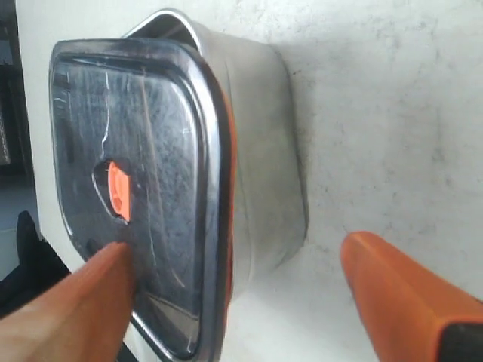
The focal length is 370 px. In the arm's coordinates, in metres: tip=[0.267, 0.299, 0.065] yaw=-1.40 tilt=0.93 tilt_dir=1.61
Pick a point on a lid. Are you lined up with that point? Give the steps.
Lid: pixel (175, 188)
Going straight down, the gripper lands at: (381, 217)
Gap right in the picture ≈ -0.040 m
Gap up in the picture ≈ 0.017 m
Picture right, in the arm's axes = (cos(yaw), sin(yaw)) = (cos(-1.40), sin(-1.40)) = (0.170, -0.985)
Picture up, in the arm's axes = (-sin(yaw), cos(yaw)) = (0.985, 0.170)
Move = gap right · picture right + gap up · picture up = -0.040 · (0.170, -0.985) + 0.017 · (0.985, 0.170) = (0.010, 0.042) m
New position = tip + move = (0.267, 0.299) + (0.010, 0.042) = (0.277, 0.341) m
Distance to move = √(0.010² + 0.042²) = 0.043 m
Lined up (within 0.02 m)? 0.043 ≥ 0.02, so no
